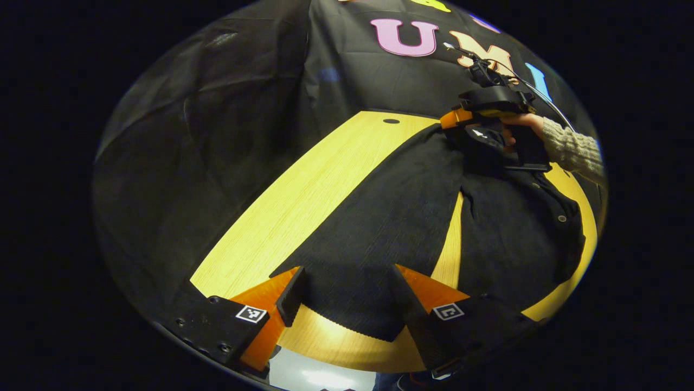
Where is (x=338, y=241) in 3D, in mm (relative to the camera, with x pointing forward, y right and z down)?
(170, -8, 52)

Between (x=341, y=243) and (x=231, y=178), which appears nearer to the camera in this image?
(x=341, y=243)

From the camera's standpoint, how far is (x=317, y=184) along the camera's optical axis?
25.0 centimetres

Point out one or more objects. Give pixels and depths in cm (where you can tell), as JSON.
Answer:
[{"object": "black long-sleeved garment", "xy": [515, 228]}, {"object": "knitted sleeve", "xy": [574, 149]}, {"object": "wooden table", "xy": [303, 201], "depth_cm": 22.4}]

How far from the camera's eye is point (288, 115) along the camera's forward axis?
58.3 cm

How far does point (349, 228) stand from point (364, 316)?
0.105 meters

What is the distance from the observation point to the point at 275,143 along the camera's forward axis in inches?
21.70

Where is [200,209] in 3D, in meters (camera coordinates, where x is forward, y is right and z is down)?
(0.314, -0.363, 0.036)

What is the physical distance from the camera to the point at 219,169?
353 mm

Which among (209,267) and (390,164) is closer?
(209,267)

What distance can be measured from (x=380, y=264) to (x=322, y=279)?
0.186ft

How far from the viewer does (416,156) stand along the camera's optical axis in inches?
11.22

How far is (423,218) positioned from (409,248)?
0.158ft

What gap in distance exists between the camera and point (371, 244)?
0.165 meters

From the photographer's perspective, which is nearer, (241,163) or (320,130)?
(241,163)

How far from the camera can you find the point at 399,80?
54.3 cm

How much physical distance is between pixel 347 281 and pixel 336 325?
0.049m

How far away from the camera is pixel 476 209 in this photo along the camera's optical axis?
0.596 feet
